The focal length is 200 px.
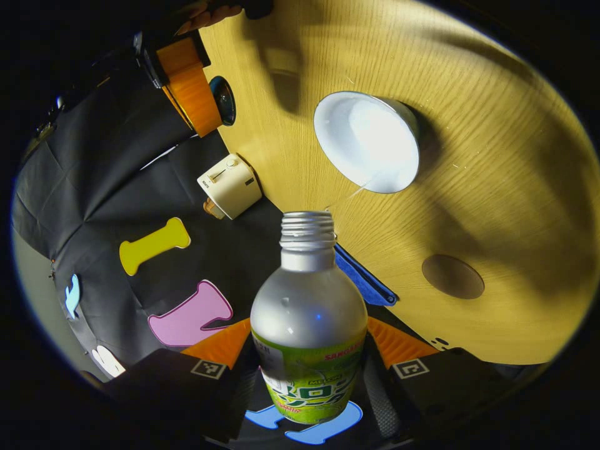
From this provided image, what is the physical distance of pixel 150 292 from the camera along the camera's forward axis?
456 millimetres

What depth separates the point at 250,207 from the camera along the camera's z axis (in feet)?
1.955

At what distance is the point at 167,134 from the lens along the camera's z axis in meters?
0.471

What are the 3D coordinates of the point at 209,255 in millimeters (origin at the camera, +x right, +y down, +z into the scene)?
(-268, 101, 544)

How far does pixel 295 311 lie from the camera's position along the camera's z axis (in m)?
0.080

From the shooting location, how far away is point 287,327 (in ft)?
0.254

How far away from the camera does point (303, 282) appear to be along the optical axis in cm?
8.8

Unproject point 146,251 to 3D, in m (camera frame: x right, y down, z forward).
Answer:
(-0.457, 0.087, 0.461)

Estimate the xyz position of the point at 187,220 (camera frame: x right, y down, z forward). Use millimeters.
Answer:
(-329, -16, 522)

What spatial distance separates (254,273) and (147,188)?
1.461 feet

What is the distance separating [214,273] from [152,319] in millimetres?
290

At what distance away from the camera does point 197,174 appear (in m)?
0.531

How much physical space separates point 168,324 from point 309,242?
61.8cm

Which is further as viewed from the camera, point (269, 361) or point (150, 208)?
point (150, 208)

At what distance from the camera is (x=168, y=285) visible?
482mm

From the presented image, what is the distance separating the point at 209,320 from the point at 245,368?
0.482 metres

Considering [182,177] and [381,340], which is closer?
[381,340]

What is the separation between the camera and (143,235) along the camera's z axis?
459 millimetres

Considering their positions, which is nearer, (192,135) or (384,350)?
(384,350)

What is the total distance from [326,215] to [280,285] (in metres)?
0.044
